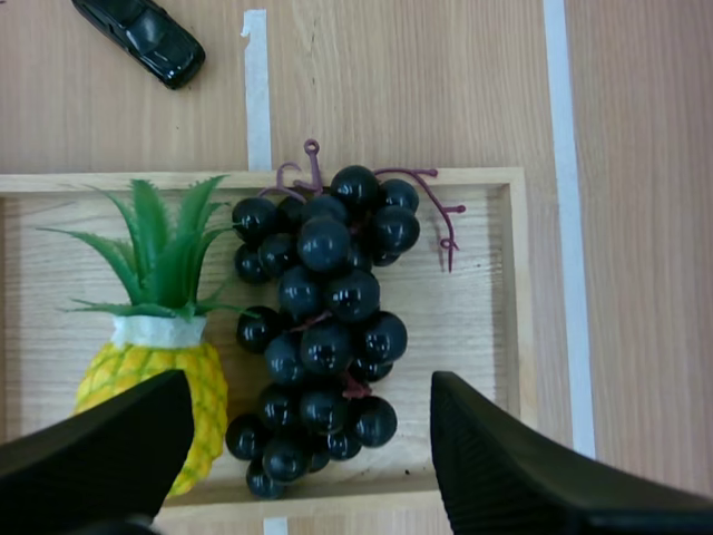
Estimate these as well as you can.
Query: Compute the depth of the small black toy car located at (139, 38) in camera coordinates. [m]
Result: approx. 0.204 m
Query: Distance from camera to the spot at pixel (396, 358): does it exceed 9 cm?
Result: yes
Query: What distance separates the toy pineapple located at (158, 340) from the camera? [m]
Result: approx. 0.164 m
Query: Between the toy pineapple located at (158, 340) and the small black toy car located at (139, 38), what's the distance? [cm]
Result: approx. 14.6 cm
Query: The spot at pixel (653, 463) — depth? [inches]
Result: approx. 9.1 in
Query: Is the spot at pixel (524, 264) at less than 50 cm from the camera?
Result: yes
